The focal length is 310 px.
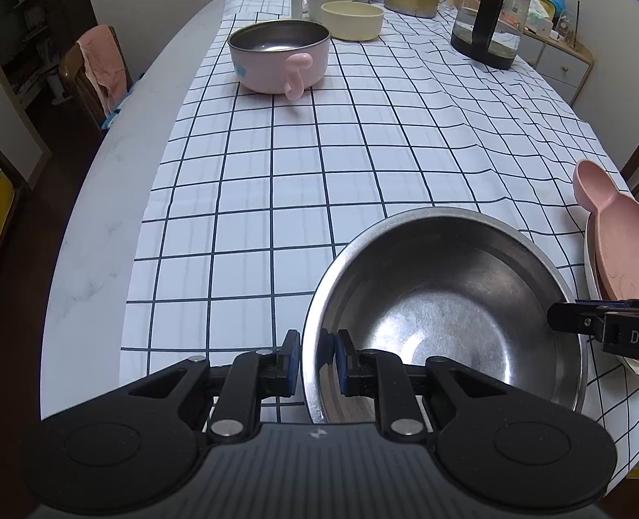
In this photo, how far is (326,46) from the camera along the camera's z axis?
285mm

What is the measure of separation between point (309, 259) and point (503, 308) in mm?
143

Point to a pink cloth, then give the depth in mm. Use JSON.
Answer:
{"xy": [95, 73], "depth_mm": 658}

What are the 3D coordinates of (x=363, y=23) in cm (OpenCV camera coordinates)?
(7.1, -38.1, 38.3)

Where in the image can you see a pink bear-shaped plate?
(620,245)

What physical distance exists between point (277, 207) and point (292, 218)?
17mm

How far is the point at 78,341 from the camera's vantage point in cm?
18.8

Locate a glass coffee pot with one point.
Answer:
(487, 32)

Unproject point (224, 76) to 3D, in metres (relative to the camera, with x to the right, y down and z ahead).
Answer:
(-0.132, -0.256, 0.360)

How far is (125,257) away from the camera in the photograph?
0.739 feet

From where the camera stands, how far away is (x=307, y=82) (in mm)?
310

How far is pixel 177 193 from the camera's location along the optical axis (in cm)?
25.6

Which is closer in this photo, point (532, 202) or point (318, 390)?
point (318, 390)

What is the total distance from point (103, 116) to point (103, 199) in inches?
30.47

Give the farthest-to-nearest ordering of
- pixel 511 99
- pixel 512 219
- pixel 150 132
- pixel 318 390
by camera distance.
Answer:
pixel 511 99 > pixel 150 132 > pixel 512 219 > pixel 318 390

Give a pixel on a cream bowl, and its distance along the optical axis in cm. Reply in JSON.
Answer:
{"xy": [353, 20], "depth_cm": 37.9}

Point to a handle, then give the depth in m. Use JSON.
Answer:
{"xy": [294, 75], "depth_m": 0.267}

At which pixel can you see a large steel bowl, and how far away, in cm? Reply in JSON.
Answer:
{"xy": [444, 311], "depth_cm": 18.2}

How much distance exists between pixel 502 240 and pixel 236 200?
20.7 cm

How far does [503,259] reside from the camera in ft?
0.575

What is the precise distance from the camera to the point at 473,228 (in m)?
0.172

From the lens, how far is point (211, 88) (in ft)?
1.132

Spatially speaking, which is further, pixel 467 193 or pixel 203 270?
pixel 467 193
